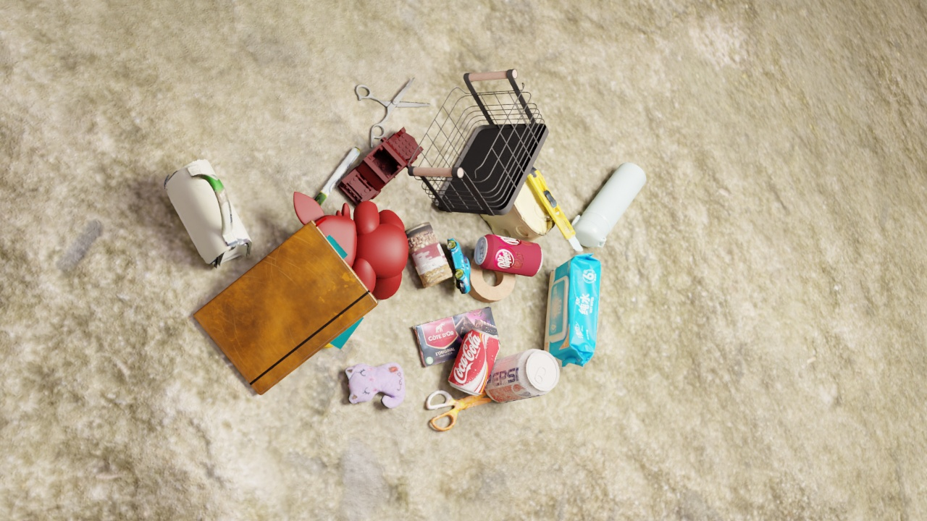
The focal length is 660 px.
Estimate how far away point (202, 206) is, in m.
0.940
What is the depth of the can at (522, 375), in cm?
113.4
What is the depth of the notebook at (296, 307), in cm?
100.8
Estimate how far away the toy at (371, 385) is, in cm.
108.6
